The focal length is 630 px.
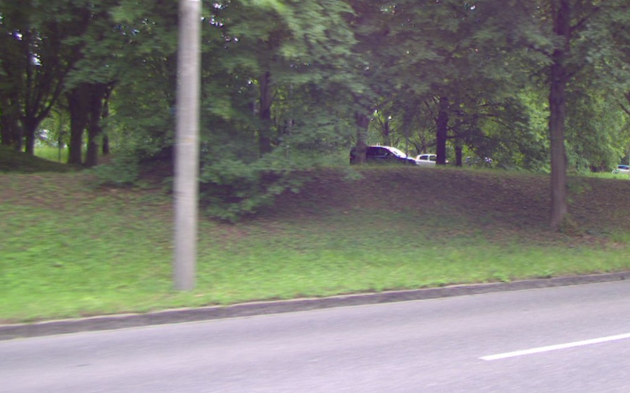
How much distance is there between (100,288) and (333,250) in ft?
14.1

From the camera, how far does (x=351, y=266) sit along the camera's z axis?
10.3m

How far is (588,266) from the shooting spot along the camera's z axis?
1095cm

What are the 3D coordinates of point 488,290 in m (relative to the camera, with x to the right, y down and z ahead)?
(2.64, 1.37, 9.32)

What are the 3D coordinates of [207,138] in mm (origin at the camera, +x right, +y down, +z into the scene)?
(-2087, -1086, 12488)

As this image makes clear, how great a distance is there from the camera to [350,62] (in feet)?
45.6

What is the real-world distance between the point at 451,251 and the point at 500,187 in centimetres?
712

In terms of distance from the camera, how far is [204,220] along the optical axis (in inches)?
480

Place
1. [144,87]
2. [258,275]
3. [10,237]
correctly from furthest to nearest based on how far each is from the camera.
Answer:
[144,87]
[10,237]
[258,275]

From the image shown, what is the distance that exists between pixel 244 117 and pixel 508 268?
19.2 ft

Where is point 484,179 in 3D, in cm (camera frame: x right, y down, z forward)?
(513, -52, 1862)

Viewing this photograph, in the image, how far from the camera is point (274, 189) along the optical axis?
14544 mm

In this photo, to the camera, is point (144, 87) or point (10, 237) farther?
point (144, 87)

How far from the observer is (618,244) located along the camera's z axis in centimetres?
1331

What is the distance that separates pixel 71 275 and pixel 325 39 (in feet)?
21.0

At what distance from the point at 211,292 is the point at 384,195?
817 cm

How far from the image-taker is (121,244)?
10964 millimetres

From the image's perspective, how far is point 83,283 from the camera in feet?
29.0

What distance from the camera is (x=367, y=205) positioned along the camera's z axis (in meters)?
14.7

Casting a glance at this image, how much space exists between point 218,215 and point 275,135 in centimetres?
207

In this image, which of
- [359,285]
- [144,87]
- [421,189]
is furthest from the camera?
[421,189]

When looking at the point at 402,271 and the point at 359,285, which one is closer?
the point at 359,285

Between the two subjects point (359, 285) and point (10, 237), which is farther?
point (10, 237)
